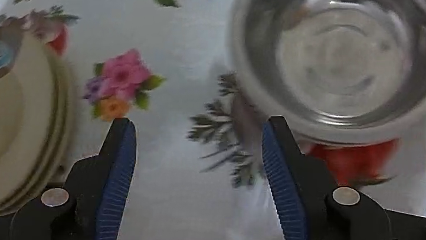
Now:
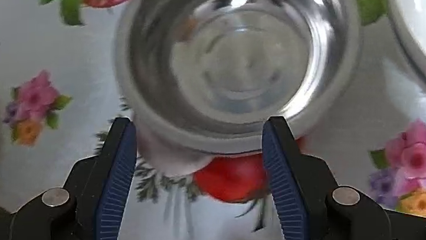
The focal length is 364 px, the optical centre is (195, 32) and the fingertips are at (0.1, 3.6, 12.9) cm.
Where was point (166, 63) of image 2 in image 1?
[272, 51]
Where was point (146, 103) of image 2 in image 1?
[264, 88]
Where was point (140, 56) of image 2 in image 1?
[254, 42]
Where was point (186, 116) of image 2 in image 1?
[290, 104]
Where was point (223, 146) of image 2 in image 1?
[324, 136]
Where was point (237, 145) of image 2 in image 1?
[336, 137]
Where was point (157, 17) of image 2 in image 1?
[270, 6]
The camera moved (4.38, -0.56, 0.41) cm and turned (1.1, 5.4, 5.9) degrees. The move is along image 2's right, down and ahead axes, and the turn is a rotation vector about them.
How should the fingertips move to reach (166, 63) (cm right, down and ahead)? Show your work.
Same point in image 1: (272, 51)
Lens distortion: small
Without the rotation = (272, 51) rotated by (-1.1, -5.4, -5.9) degrees = (239, 52)
Disparity in x = 239 - 166 = 73 px
Pixels from centre = 239 - 195 = 44 px
Depth = (focal length · move right - pixels from centre · move ahead) / disparity = (364 · 4.38 - 44 · 0.41) / 73 = (1594.32 - 18.04) / 73 = 1576.28 / 73 = 21.6 cm
Right of the camera = (x - centre x) · depth / focal length = (166 - 195) · 21.6 / 364 = -1.7 cm
Down from the camera = (y - centre y) · depth / focal length = (63 - 32) · 21.6 / 364 = 1.8 cm
From the fingertips = (right, down, depth) - fingertips = (-1.7, 1.8, 21.6) - (0.1, 3.6, 12.9) = (-1.8, -1.8, 8.7) cm
Between the fingers? no
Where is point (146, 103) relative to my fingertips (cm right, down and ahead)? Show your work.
Same point in image 1: (264, 88)
Lens distortion: small
Without the rotation = (264, 88) rotated by (-1.1, -5.4, -5.9) degrees = (235, 89)
Disparity in x = 235 - 146 = 89 px
Pixels from centre = 235 - 195 = 40 px
Depth = (focal length · move right - pixels from centre · move ahead) / disparity = (364 · 4.38 - 40 · 0.41) / 89 = (1594.32 - 16.4) / 89 = 1577.92 / 89 = 17.7 cm
Right of the camera = (x - centre x) · depth / focal length = (146 - 195) · 17.7 / 364 = -2.4 cm
Down from the camera = (y - centre y) · depth / focal length = (103 - 32) · 17.7 / 364 = 3.5 cm
From the fingertips = (right, down, depth) - fingertips = (-2.4, 3.5, 17.7) - (0.1, 3.6, 12.9) = (-2.5, -0.1, 4.8) cm
Between the fingers? no
